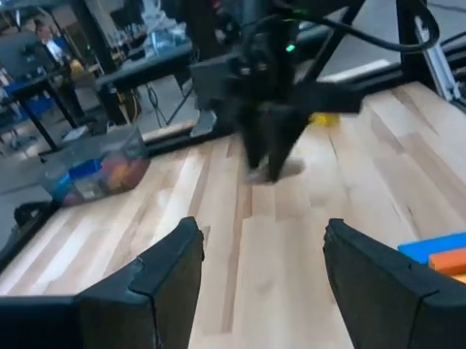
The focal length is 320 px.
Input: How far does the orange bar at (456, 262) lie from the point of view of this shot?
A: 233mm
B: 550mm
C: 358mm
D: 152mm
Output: A
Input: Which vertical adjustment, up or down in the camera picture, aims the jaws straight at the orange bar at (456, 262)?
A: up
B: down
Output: B
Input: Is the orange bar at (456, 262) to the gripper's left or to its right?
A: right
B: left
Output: A
